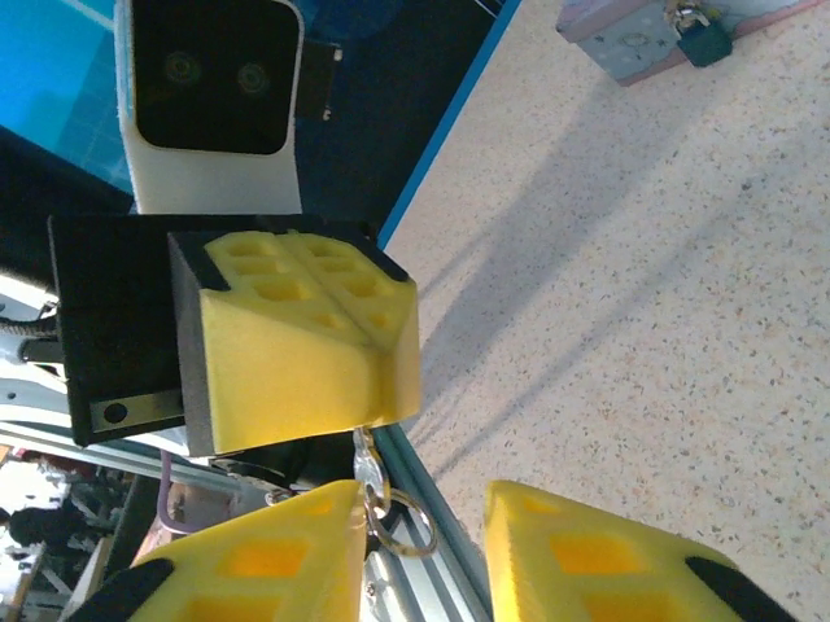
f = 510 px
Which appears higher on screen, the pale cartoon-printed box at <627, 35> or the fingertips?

In the photo, the pale cartoon-printed box at <627, 35> appears higher than the fingertips.

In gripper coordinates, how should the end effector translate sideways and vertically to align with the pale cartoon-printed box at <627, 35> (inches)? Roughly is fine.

To line the gripper up with the pale cartoon-printed box at <627, 35> in its own frame, it should move 6 in to the right and 4 in up.

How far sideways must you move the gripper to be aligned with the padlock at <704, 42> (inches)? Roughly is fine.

For the padlock at <704, 42>: 7 in to the right.

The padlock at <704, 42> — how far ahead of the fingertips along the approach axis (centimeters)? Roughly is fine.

31 cm in the pointing direction.

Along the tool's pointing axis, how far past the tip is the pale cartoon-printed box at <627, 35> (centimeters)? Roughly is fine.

Around 34 cm to go.

